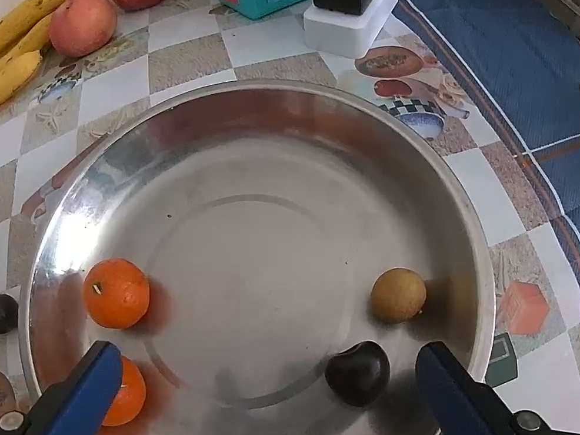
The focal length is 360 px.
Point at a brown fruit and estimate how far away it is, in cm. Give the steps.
Location: (397, 295)
Edges: (398, 267), (398, 324)
Size in the image = 324 − 267 = 57 px
Real size ≈ 2.5 cm
Distance = focal length × real size ÷ size in the image = 360 × 2.5 ÷ 57 = 15.8 cm
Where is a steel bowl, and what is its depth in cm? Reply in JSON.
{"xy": [249, 260], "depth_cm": 18.8}
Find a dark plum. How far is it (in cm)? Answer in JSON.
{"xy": [356, 372], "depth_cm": 13.8}
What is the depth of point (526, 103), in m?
0.202
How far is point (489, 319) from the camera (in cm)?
12.5
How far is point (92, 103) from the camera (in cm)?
26.1
